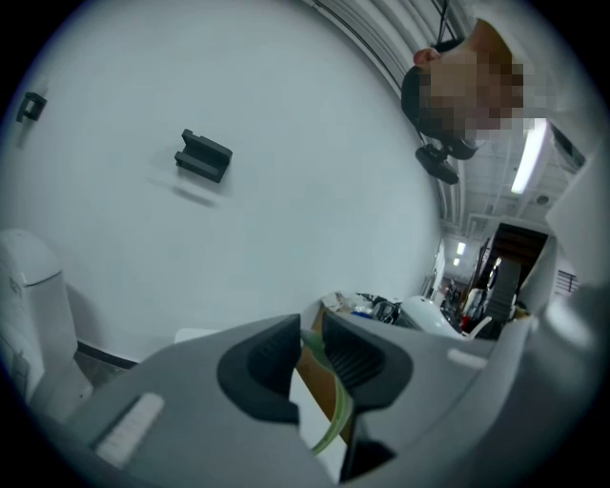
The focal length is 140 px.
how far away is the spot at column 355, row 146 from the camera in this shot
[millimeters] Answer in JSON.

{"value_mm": 740}

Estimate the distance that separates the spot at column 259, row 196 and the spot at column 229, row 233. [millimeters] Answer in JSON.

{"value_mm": 189}

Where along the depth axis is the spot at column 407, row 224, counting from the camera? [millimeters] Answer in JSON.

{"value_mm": 1325}

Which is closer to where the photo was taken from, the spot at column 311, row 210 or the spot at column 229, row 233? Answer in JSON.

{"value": "spot at column 229, row 233"}

